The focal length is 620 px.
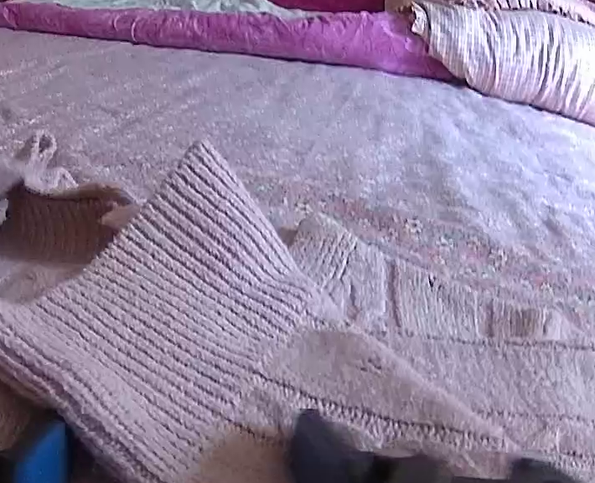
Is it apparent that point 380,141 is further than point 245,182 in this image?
Yes

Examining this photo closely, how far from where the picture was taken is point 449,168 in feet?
1.910

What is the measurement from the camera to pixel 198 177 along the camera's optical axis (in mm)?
207

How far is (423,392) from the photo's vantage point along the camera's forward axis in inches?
7.12

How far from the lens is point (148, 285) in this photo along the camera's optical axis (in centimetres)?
18.2

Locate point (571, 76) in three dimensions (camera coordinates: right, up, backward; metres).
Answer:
(0.521, 0.307, -1.071)

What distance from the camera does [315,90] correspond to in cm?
84.9

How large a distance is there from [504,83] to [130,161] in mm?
858

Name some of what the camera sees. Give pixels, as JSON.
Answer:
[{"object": "ribbed sleeve", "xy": [186, 321]}]

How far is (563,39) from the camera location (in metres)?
1.071

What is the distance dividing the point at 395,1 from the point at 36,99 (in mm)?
983

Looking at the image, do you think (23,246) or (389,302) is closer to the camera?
(23,246)

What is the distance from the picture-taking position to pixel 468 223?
0.438 meters

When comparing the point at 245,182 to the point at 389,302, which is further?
the point at 245,182

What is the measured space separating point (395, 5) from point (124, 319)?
132.7 centimetres

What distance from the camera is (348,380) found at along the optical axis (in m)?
0.181

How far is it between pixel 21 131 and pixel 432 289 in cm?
37.8

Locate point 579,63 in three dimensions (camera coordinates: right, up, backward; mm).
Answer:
(541, 334, -1067)
